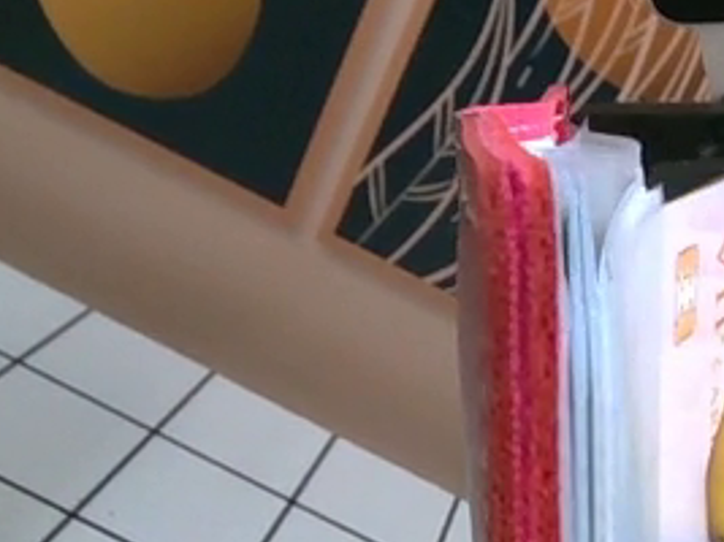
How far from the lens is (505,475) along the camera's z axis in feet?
0.210

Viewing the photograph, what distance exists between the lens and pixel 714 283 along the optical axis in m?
0.141

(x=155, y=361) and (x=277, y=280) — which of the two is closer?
(x=155, y=361)

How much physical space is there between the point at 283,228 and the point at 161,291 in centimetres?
11.7

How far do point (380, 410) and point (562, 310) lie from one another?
31.23 inches

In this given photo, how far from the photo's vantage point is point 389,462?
0.858 metres

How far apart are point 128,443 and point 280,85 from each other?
0.274m

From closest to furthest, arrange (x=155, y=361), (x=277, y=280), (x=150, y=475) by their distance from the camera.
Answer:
(x=150, y=475)
(x=155, y=361)
(x=277, y=280)

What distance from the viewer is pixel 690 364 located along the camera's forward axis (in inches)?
5.24

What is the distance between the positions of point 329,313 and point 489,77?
8.75 inches

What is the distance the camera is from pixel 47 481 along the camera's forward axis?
2.127ft

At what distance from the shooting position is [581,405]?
0.065 metres

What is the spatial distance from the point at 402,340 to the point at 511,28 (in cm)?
25.0

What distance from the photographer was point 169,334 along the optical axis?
88.1 cm

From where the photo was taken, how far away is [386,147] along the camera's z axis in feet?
2.574

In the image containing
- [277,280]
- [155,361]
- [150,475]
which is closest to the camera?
[150,475]

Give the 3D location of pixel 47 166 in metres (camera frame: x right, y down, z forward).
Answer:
(-0.238, -0.080, 0.868)

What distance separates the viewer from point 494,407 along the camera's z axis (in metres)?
0.064

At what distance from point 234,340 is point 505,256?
0.813m

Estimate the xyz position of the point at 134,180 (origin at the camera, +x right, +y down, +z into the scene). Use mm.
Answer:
(-170, -69, 851)

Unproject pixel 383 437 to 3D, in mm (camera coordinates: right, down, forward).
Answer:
(18, 132, 854)

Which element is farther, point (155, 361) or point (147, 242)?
point (147, 242)
